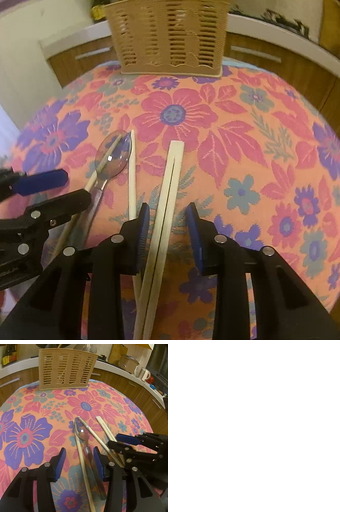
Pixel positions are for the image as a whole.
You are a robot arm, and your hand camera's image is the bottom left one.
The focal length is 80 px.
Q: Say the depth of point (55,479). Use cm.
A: Its depth is about 5.8 cm.
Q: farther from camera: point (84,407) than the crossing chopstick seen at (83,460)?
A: Yes.
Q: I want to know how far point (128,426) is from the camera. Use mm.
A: Estimated at 216 mm.
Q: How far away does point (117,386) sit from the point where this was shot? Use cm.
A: Roughly 59.4 cm from the viewpoint.
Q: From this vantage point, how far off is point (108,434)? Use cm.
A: It's roughly 17.4 cm from the lens.
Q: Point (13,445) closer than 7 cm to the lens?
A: No.
